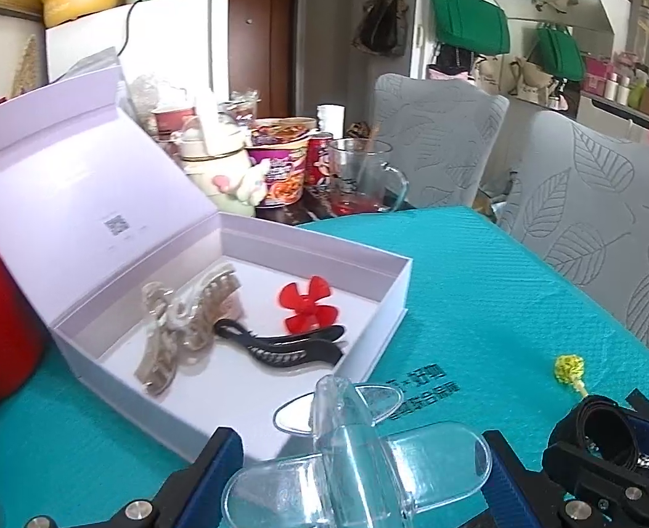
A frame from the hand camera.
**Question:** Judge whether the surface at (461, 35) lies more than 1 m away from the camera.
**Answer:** Yes

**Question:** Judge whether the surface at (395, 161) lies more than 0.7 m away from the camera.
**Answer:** Yes

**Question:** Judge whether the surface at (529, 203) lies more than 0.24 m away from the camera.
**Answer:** Yes

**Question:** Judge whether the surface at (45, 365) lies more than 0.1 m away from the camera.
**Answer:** Yes

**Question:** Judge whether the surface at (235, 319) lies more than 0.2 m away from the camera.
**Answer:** Yes

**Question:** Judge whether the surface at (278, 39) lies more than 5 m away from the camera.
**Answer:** No

